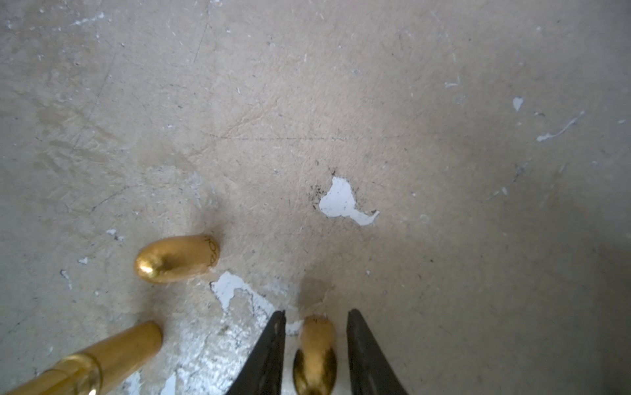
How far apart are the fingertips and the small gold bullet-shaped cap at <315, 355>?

The fingertips are 0.5 inches from the small gold bullet-shaped cap at <315, 355>.

